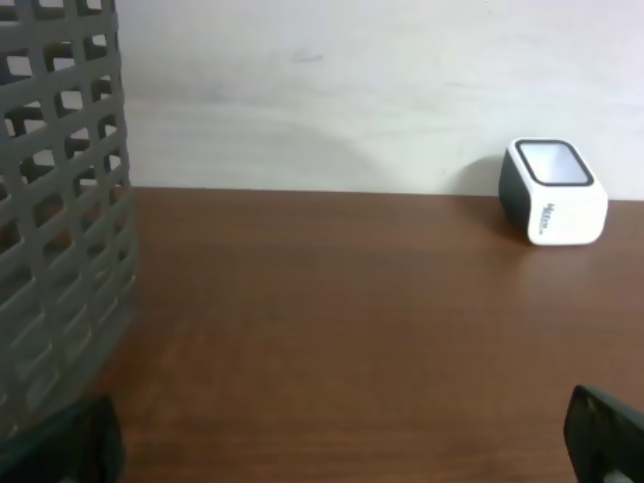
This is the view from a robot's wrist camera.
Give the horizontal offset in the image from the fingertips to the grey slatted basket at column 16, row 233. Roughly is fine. 0.16 m to the left.
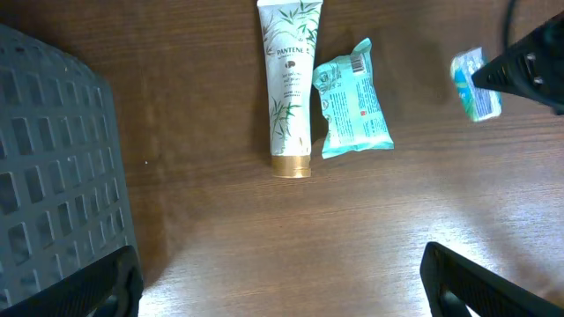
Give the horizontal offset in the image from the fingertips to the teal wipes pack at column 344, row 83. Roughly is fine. 0.07 m to the right.
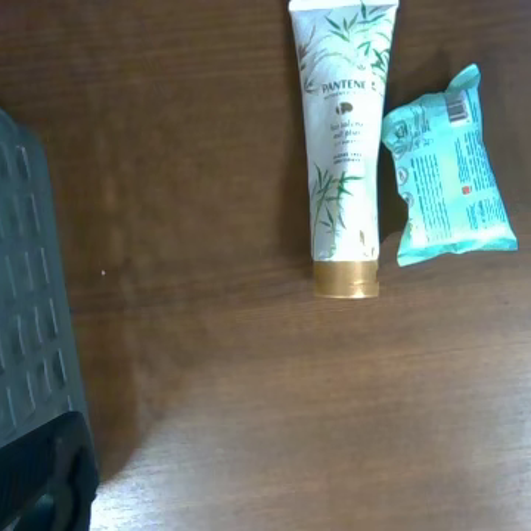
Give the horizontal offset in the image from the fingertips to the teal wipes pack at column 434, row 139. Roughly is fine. 0.07 m to the right.
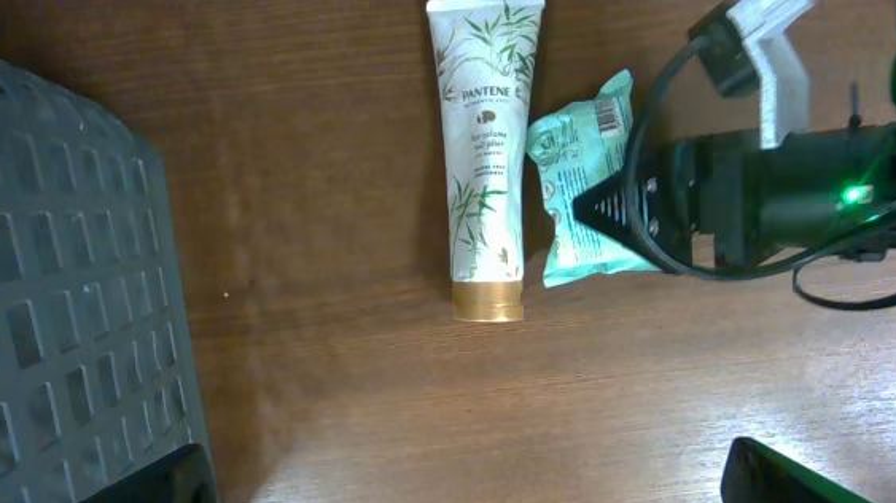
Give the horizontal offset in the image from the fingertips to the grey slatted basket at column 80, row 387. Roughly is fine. 0.19 m to the left.
